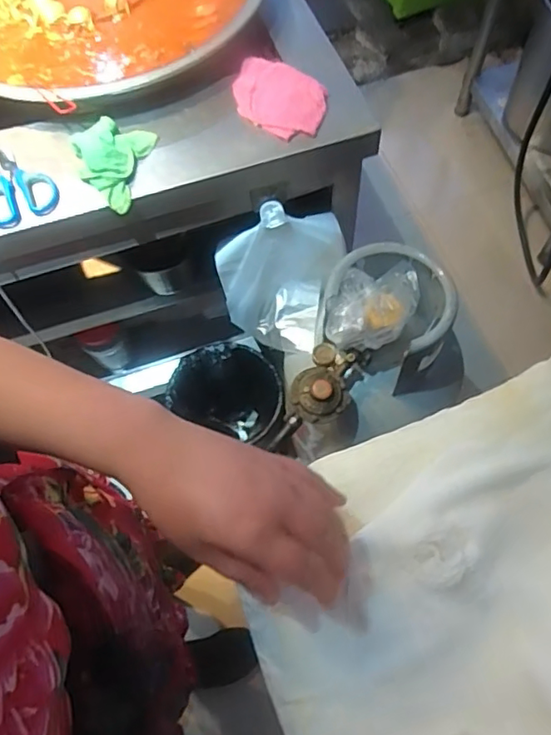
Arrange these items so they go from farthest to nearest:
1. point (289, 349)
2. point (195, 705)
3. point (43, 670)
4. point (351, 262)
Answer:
point (195, 705) → point (289, 349) → point (351, 262) → point (43, 670)

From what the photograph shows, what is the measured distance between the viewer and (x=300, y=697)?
1.361 ft

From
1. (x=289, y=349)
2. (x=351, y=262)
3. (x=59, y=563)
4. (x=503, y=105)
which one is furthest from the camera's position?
(x=503, y=105)

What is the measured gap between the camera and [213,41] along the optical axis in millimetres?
832

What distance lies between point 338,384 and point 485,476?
40.7 cm

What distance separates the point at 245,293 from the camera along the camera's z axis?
1024 millimetres

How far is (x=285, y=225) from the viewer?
35.13 inches

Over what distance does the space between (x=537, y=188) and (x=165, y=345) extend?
116.1cm

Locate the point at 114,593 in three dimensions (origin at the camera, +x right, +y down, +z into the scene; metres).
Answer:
(-0.127, 0.178, 0.448)

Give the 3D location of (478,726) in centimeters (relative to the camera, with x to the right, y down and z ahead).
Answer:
(14.1, 24.8, 39.4)

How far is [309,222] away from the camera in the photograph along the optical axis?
91.1 cm

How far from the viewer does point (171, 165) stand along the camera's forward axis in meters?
0.790

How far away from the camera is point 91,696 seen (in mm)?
397

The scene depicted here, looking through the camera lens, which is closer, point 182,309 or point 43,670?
point 43,670

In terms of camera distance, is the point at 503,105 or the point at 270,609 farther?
the point at 503,105

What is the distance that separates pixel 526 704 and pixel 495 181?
179.1cm

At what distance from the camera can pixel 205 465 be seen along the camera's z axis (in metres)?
0.337

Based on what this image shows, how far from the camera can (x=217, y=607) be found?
1.272 metres

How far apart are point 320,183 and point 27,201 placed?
0.429 metres

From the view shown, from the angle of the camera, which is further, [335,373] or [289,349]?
[289,349]

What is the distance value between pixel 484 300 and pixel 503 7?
94.3 centimetres

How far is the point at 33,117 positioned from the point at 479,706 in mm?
888

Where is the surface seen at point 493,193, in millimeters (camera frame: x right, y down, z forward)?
(731, -585, 1840)
